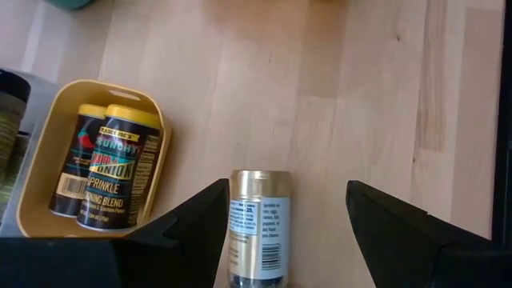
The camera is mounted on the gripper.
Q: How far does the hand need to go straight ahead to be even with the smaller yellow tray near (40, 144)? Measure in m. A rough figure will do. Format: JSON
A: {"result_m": 0.13}
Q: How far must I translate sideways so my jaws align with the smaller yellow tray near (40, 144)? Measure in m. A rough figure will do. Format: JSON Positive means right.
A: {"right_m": -0.21}
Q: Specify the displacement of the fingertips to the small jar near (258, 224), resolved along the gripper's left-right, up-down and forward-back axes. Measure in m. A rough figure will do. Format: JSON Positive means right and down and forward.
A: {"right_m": -0.01, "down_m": 0.09, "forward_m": 0.10}
